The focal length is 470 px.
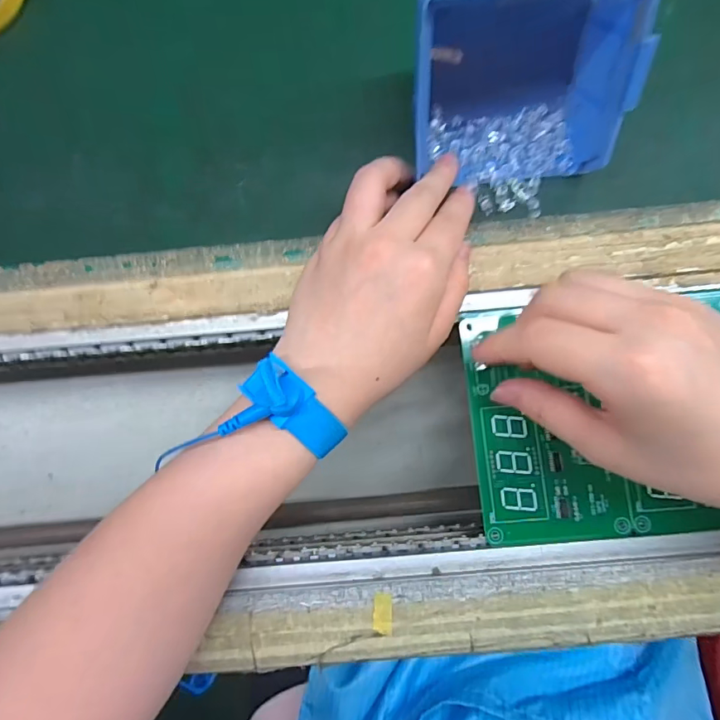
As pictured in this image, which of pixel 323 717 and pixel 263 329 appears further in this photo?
pixel 323 717

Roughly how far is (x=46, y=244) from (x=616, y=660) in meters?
0.493

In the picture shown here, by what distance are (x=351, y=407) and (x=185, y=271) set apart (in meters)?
0.123

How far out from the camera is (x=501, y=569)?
250 mm

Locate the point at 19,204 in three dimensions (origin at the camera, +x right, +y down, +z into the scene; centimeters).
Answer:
(-20.0, -9.2, 26.6)

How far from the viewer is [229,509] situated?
0.207m

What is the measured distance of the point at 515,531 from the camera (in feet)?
0.853

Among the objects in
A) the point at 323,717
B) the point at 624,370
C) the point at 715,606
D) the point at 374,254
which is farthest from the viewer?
the point at 323,717

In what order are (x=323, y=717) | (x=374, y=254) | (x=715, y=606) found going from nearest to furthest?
1. (x=374, y=254)
2. (x=715, y=606)
3. (x=323, y=717)

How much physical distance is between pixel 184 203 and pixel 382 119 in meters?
0.128

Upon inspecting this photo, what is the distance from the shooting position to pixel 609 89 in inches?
9.15

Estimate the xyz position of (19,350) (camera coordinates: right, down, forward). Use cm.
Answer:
(-19.7, -0.6, 26.7)

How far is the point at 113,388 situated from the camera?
383 mm

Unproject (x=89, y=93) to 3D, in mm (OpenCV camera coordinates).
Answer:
(-166, -164, 276)

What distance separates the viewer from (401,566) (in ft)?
0.832

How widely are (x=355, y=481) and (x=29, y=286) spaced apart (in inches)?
9.82

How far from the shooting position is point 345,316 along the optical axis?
21.9 cm

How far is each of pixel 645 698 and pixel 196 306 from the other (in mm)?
393

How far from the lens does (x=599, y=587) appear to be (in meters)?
0.246

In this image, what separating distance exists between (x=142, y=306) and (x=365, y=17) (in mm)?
222

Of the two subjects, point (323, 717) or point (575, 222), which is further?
point (323, 717)

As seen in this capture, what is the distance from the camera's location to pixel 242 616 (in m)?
0.244

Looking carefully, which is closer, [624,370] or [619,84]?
[624,370]
